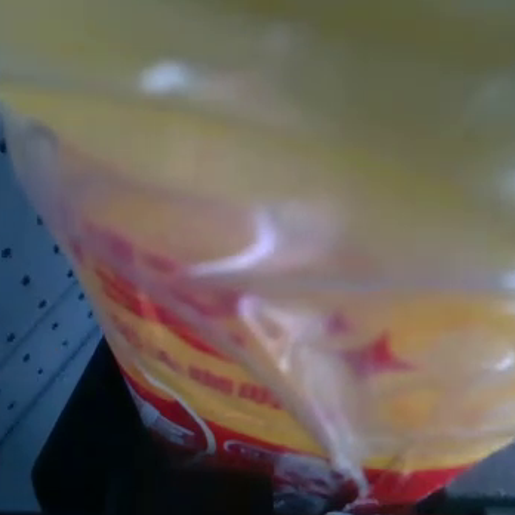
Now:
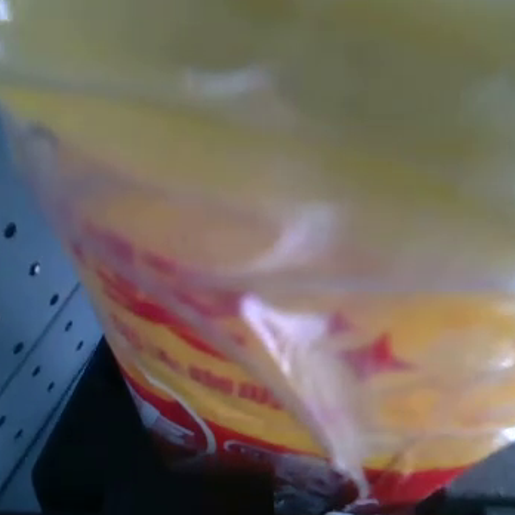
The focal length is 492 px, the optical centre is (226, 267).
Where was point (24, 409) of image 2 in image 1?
[43, 352]
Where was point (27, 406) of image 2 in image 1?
[45, 351]
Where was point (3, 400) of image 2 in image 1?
[28, 341]
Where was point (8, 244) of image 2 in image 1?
[38, 230]
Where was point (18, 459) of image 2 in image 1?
[36, 391]
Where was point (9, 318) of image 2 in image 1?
[36, 282]
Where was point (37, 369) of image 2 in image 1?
[55, 324]
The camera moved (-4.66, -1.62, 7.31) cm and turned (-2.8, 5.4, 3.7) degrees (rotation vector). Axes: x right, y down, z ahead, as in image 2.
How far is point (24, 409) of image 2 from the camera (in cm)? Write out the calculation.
In image 1: (43, 352)
Lens distortion: small
Corrected for the turn = (43, 352) rotated by (2.8, -5.4, -3.7) degrees = (-5, 344)
Parallax in y = 344 - 409 = -65 px
Pixels from centre = 344 - 267 = 77 px
Depth = (focal length * move down - pixels from centre * move ahead) / parallax = (492 * (-1.62) - 77 * 7.31) / (-65) = (-797.04 - 562.87) / (-65) = -1359.91 / (-65) = 20.9 cm
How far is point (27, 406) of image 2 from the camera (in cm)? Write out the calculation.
In image 1: (45, 351)
Lens distortion: small
Corrected for the turn = (45, 351) rotated by (2.8, -5.4, -3.7) degrees = (-3, 343)
Parallax in y = 343 - 406 = -63 px
Pixels from centre = 343 - 267 = 76 px
Depth = (focal length * move down - pixels from centre * move ahead) / parallax = (492 * (-1.62) - 76 * 7.31) / (-63) = (-797.04 - 555.56) / (-63) = -1352.6 / (-63) = 21.5 cm
